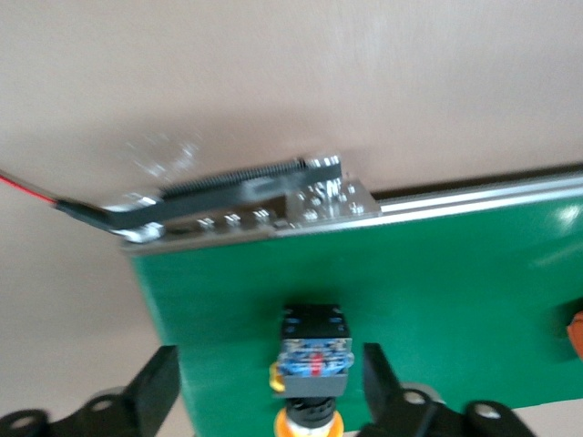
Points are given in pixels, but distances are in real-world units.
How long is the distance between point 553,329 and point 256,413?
188 mm

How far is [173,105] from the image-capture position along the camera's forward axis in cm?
21.6

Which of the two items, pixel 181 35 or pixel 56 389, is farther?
pixel 56 389

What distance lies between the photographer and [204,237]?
182mm

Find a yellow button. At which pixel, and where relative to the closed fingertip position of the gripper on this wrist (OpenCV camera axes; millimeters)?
[275,378], offset (0, 21, 24)

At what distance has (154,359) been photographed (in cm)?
13.7

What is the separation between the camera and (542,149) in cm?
24.0

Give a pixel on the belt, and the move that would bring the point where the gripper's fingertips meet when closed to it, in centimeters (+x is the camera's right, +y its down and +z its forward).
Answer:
(437, 274), offset (8.8, -3.4, 2.7)

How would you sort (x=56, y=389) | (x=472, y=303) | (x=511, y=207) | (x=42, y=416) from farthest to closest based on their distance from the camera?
(x=56, y=389), (x=472, y=303), (x=511, y=207), (x=42, y=416)

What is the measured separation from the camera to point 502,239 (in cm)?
18.5

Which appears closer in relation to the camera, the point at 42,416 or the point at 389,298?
the point at 42,416

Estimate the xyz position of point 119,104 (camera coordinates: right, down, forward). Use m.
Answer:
(-0.107, -0.072, 0.215)

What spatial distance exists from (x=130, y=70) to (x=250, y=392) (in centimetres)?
20.8

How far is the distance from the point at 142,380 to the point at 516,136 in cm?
25.8

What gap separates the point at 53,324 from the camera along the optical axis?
0.274 metres

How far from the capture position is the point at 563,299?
0.201m

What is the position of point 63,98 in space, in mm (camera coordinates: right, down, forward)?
(-140, -75, 211)

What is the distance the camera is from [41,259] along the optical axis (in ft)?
0.826

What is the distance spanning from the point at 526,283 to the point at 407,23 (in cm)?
16.4
